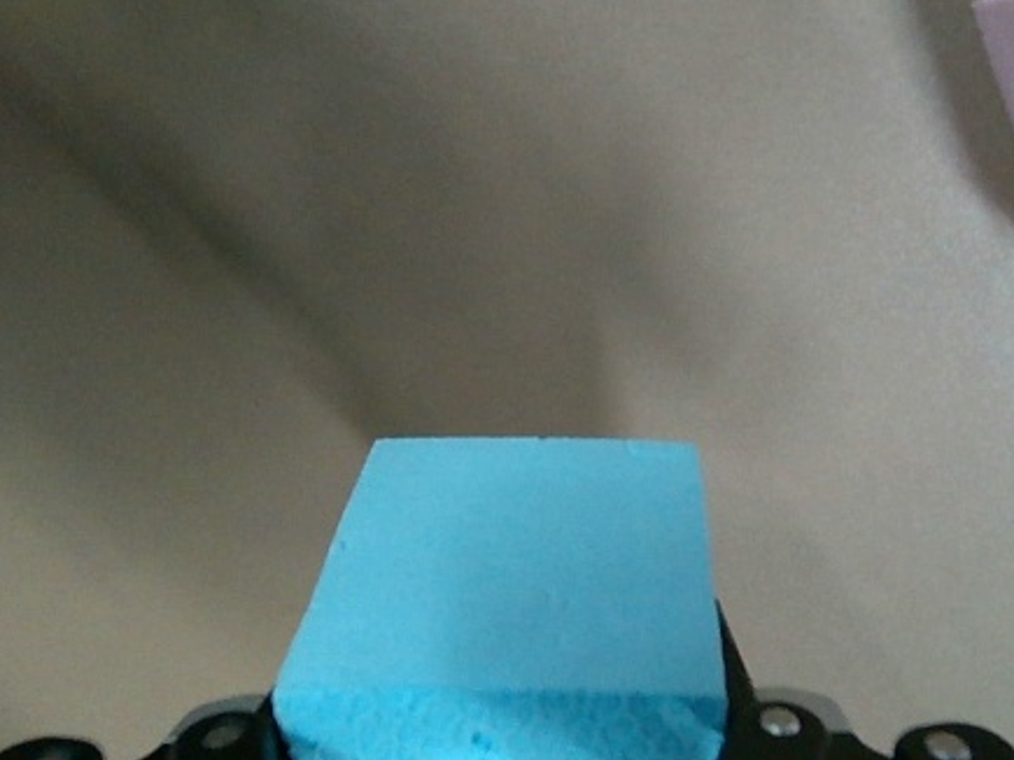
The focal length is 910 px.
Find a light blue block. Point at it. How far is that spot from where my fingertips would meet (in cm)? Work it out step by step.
Where the fingertips would meet: at (526, 637), depth ≈ 16.4 cm
Light blue block: at (500, 691), depth ≈ 11.0 cm
Ahead = object depth - fingertip depth = 11.0 - 16.4 = -5.4 cm
Right of the fingertips ≈ 0.0 cm
Down from the fingertips ≈ -1.3 cm
Distance = √(ahead² + right² + down²) = √((-5.4)² + 0.0² + (-1.3)²) = 5.6 cm
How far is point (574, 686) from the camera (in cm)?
11.1
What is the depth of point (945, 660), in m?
0.228
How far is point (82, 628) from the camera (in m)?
0.291
